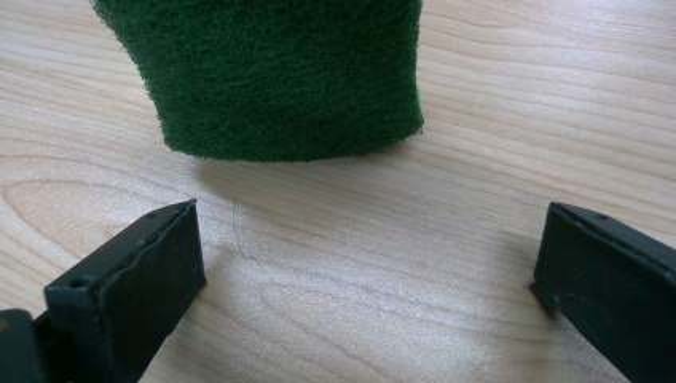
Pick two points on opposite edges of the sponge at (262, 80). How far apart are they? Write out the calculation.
Actual span ≈ 6.1 cm
Opposite edges: (145, 80), (415, 80)
Apparent span = 415 - 145 = 270 px
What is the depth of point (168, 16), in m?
0.063
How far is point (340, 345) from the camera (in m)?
0.089
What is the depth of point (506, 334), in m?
0.089
